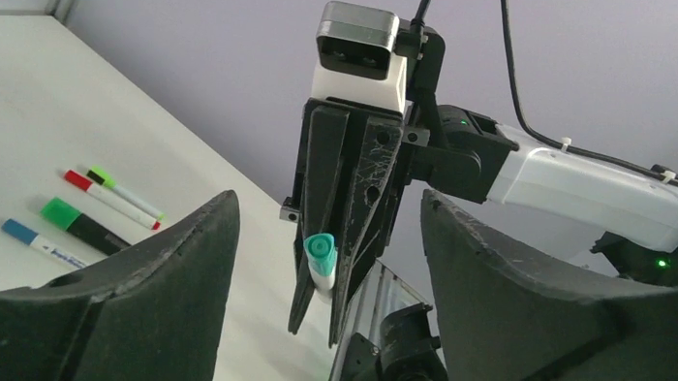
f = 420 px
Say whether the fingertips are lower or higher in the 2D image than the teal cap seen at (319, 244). Higher.
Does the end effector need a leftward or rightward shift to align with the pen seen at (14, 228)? Left.
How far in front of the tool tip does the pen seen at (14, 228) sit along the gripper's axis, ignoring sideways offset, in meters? 0.11 m.
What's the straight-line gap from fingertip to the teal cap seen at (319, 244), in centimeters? 4 cm.
